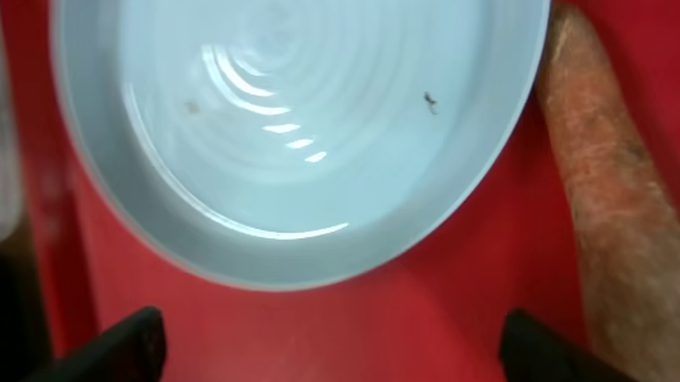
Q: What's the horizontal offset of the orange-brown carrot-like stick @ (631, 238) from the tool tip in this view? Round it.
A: Right 0.07m.
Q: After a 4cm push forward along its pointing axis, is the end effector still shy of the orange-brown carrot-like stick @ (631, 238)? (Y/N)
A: N.
